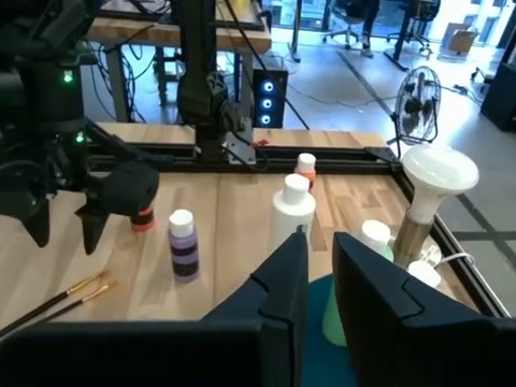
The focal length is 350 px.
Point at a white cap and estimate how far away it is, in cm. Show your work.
Pixel: (182, 216)
Edges: (181, 210), (181, 237)
Span in pixels = 237 - 210 = 27 px
True span ≈ 3.1 cm
Distance = focal length × true span / span in pixels = 350 × 3.1 / 27 = 40.2 cm
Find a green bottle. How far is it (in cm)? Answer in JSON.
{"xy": [375, 234], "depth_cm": 32.2}
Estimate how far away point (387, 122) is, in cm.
291.7
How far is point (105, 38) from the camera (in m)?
1.389
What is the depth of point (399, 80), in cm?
385.7
